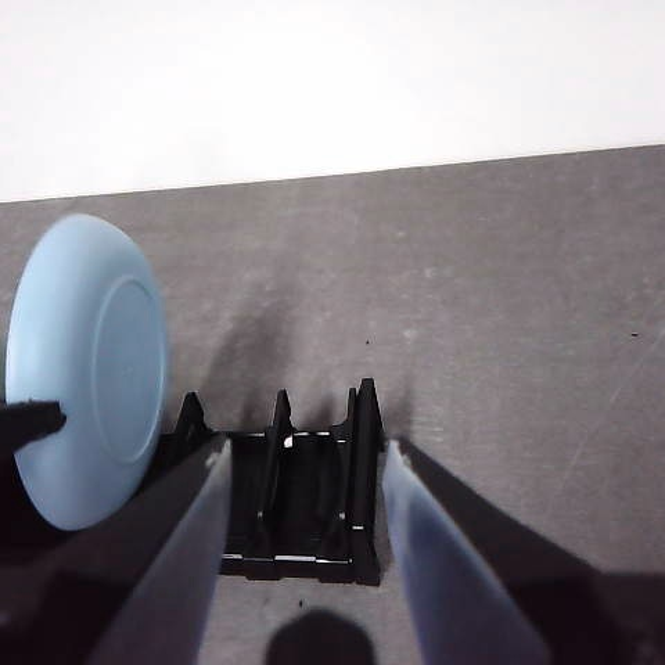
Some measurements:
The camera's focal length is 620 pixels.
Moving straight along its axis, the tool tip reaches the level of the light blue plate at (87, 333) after 21 centimeters.
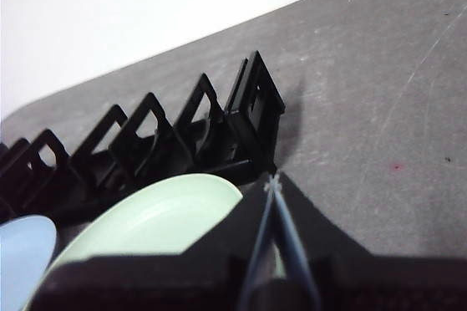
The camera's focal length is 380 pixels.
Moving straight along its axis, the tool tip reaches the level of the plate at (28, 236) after 22 centimeters.
